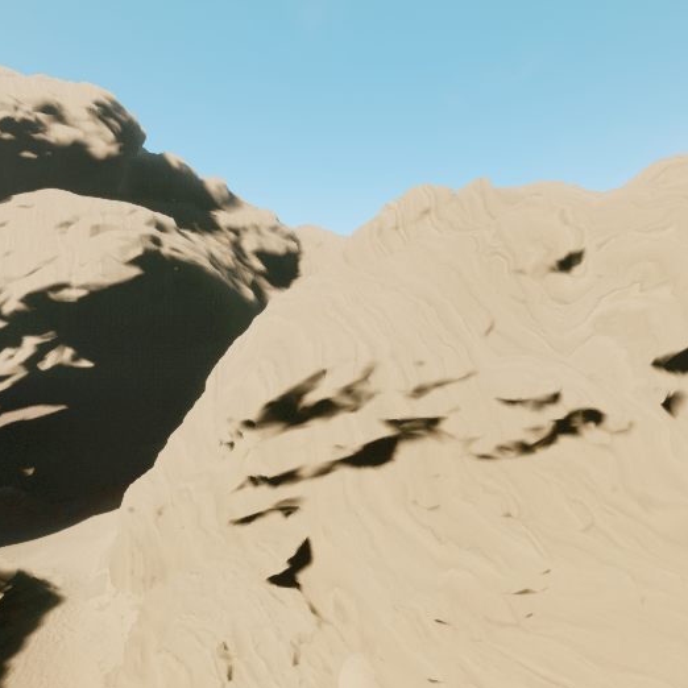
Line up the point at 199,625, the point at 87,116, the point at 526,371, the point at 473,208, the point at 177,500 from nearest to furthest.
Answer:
the point at 199,625 < the point at 526,371 < the point at 177,500 < the point at 473,208 < the point at 87,116

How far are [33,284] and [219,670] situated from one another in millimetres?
51626

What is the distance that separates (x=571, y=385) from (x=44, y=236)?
6574 cm

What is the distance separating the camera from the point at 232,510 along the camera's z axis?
29347mm

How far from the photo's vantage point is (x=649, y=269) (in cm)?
2398

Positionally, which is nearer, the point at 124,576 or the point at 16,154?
the point at 124,576

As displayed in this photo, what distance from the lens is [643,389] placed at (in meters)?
22.7

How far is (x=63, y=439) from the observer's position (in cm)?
5627

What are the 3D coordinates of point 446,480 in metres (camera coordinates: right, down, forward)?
(6.10, 8.09, 25.09)

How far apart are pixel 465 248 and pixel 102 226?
52.0 metres

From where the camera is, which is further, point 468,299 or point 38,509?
point 38,509

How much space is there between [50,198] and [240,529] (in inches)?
2323

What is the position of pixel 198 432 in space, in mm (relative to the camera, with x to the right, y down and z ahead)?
(-12592, 7703, 37083)

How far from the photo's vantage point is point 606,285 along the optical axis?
84.2 feet

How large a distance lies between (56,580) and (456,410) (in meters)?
33.6

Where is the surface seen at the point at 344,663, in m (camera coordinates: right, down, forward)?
(0.06, 15.27, 20.47)

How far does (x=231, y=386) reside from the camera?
30651 millimetres

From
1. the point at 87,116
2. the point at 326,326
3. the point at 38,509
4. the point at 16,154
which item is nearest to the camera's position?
the point at 326,326

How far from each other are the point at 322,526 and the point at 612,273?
24.2m

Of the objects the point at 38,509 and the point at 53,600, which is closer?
the point at 53,600

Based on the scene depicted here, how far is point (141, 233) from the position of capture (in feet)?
204

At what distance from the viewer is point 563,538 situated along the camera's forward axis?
2128cm

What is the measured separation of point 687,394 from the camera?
898 inches
